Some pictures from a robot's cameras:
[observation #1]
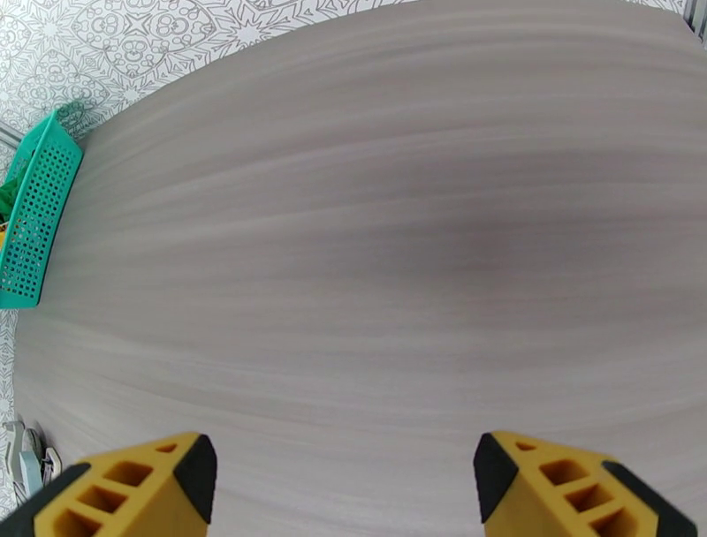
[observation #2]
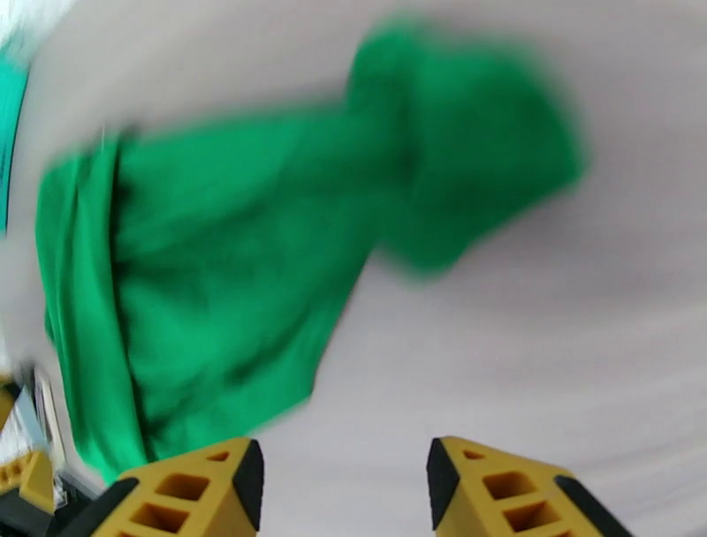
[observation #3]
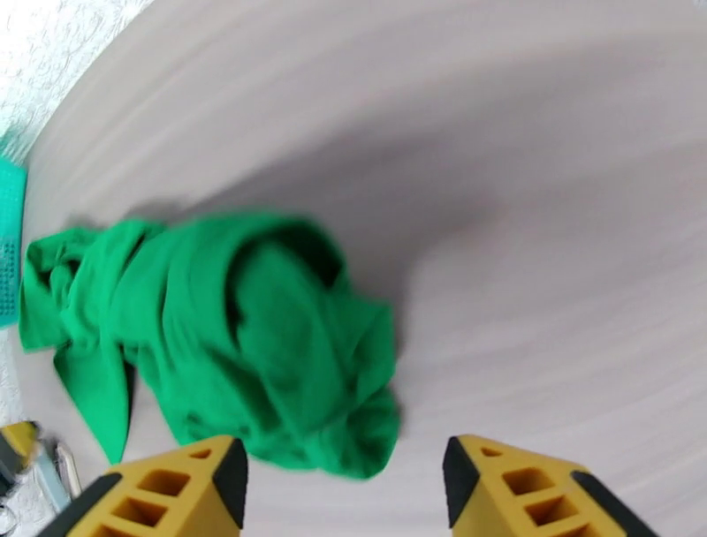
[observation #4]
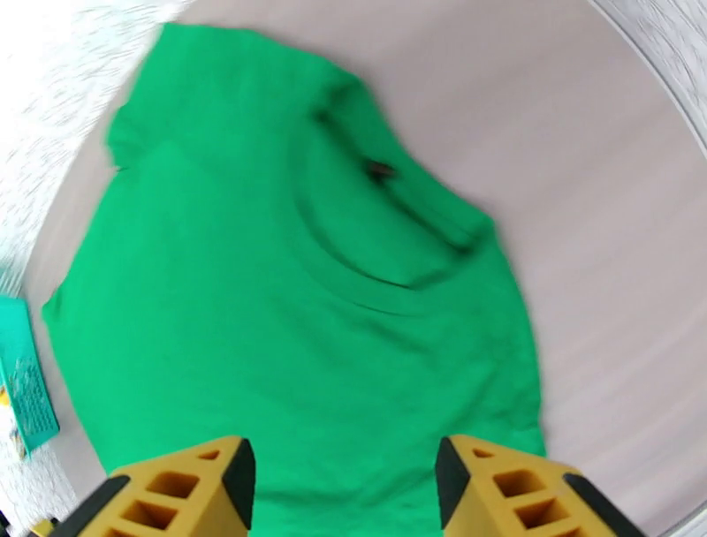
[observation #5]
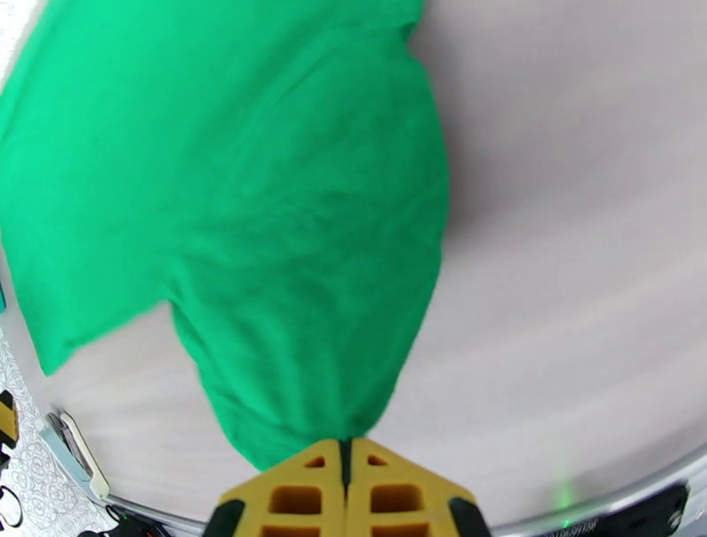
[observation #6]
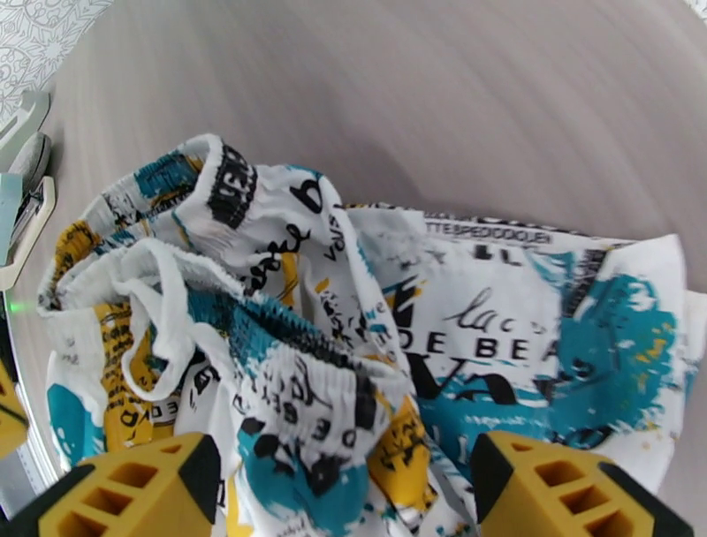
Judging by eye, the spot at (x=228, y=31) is 20 centimetres from the camera.
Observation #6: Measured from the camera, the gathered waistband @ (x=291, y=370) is 10 centimetres away.
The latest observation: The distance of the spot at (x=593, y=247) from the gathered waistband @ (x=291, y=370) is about 12 centimetres.
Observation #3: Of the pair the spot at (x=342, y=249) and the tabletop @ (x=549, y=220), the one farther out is the spot at (x=342, y=249).
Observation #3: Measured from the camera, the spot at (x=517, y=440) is 16 centimetres away.
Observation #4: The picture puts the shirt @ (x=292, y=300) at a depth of 26 centimetres.
